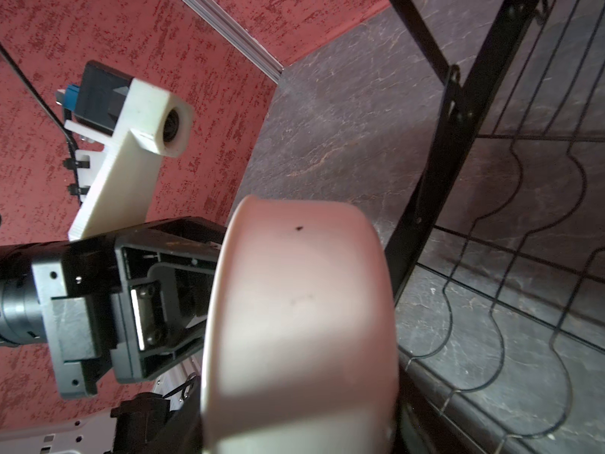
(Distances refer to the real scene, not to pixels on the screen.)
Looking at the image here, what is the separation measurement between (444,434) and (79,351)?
0.14 meters

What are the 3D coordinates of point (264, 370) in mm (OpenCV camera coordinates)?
(-10, 34, 67)

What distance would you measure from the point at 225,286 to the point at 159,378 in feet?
2.44

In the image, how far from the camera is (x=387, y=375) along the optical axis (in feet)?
0.23

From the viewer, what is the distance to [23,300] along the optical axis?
134 millimetres

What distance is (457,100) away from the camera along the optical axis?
0.663 feet

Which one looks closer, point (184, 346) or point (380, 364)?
point (380, 364)

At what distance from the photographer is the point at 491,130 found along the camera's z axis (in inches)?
9.98

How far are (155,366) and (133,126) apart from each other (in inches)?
4.51

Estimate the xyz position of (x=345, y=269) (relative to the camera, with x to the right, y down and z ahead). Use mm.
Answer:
(13, 12, 77)

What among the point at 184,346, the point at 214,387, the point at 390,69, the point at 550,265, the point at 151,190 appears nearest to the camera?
the point at 214,387

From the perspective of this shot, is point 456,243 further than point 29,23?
No

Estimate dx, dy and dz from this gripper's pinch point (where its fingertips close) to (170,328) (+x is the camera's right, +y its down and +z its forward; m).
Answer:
(-0.066, 0.000, 0.036)

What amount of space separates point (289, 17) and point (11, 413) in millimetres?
979

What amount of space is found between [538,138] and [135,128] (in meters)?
0.31

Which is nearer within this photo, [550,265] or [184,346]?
[184,346]

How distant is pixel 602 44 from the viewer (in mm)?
209

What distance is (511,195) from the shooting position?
0.747ft

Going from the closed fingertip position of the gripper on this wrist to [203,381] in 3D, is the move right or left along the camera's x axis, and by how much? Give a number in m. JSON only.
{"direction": "left", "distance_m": 0.024}

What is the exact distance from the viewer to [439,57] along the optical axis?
0.17 metres

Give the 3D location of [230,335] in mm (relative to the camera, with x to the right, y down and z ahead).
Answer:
(-19, 27, 68)

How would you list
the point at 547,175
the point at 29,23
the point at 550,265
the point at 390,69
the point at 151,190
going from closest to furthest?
the point at 151,190 → the point at 550,265 → the point at 547,175 → the point at 390,69 → the point at 29,23

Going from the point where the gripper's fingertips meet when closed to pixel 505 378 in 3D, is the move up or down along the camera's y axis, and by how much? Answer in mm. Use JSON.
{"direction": "down", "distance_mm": 59}

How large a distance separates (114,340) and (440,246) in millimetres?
269

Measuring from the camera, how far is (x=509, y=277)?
21.2 centimetres

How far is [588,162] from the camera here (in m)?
0.20

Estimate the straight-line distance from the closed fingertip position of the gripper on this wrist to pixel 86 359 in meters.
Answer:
0.10
